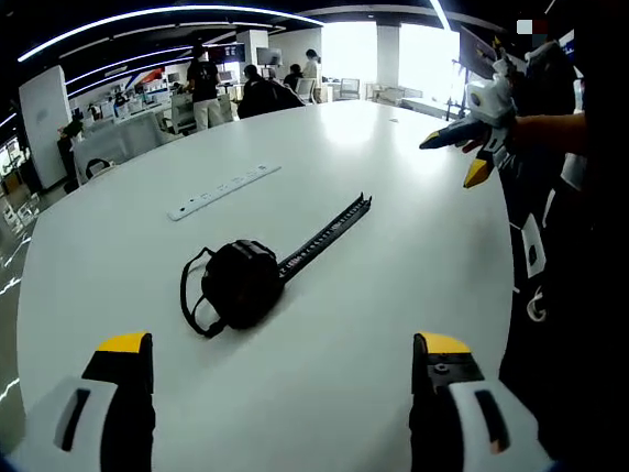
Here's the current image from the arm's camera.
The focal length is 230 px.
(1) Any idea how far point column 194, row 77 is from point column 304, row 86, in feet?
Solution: 6.3
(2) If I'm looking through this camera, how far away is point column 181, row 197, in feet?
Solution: 1.5
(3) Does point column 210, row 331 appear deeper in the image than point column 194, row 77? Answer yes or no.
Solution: no
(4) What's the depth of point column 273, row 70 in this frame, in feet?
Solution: 12.4
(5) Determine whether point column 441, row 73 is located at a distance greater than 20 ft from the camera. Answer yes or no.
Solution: no
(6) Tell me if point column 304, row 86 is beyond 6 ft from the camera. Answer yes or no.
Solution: yes
